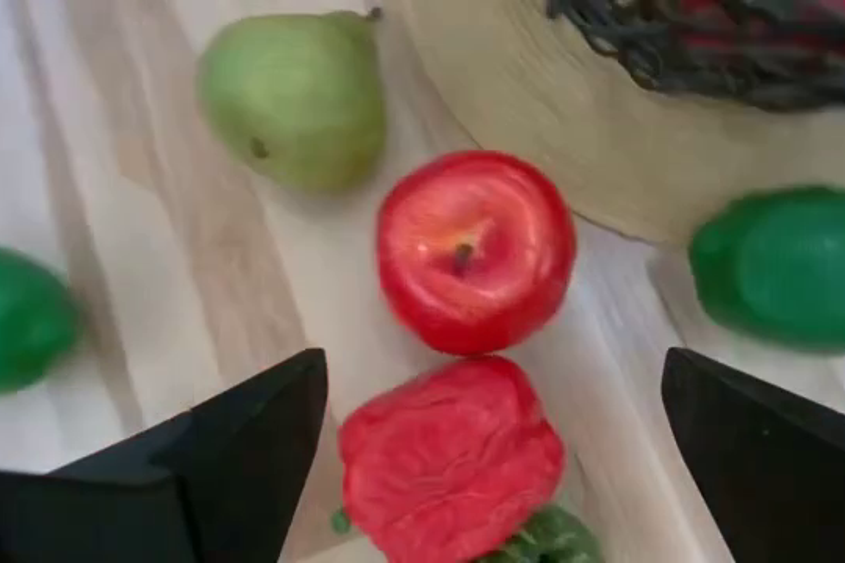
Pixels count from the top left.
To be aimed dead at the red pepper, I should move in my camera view down.
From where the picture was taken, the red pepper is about 173 millimeters away.
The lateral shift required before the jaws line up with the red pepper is 9 millimeters left.
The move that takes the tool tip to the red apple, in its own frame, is 1 millimeter left, 5 millimeters up and 74 millimeters forward.
